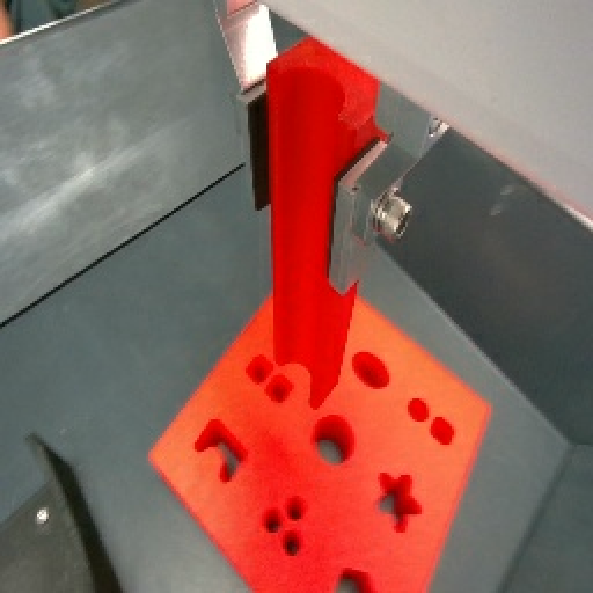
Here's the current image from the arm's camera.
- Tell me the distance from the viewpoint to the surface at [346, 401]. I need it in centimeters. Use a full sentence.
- The distance between the lens and the surface at [346, 401] is 34.7 cm.
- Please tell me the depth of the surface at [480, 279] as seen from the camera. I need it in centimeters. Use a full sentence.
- Seen from the camera, the surface at [480, 279] lies at a depth of 41.0 cm.
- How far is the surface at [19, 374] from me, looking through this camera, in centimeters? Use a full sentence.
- The surface at [19, 374] lies at roughly 39.6 cm from the camera.
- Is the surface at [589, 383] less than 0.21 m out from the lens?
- no
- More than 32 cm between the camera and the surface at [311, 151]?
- no
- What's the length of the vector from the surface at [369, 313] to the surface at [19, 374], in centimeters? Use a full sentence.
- The distance separating the surface at [369, 313] and the surface at [19, 374] is roughly 38.9 cm.
